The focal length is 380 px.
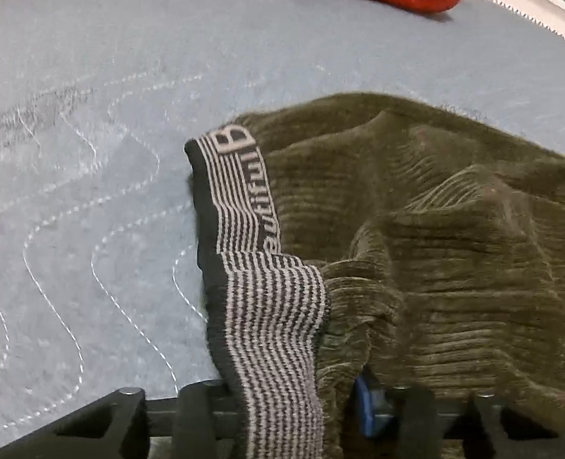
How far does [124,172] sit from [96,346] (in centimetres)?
13.5

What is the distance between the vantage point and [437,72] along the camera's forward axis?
0.473m

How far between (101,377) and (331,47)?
1.461 feet

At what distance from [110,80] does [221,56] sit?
0.125 metres

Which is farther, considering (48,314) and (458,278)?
(48,314)

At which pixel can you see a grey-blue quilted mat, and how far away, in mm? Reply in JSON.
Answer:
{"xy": [62, 136], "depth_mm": 288}

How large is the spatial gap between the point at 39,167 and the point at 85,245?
10.0 cm

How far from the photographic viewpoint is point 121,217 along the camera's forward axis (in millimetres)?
243

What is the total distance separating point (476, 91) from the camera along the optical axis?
46.3 cm

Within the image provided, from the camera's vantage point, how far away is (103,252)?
0.226 m

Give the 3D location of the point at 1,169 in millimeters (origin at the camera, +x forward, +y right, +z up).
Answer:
(258, -239, 59)

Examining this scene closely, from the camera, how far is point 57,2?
0.507m

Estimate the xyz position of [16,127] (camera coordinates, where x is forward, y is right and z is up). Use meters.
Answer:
(0.292, -0.254, 0.105)

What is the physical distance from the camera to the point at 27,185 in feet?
0.824

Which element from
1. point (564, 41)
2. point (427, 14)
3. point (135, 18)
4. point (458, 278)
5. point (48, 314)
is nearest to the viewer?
point (458, 278)

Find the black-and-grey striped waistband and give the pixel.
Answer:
(279, 332)

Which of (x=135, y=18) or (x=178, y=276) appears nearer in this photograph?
(x=178, y=276)

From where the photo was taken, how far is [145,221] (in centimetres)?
24.4

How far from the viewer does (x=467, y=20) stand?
0.711 metres
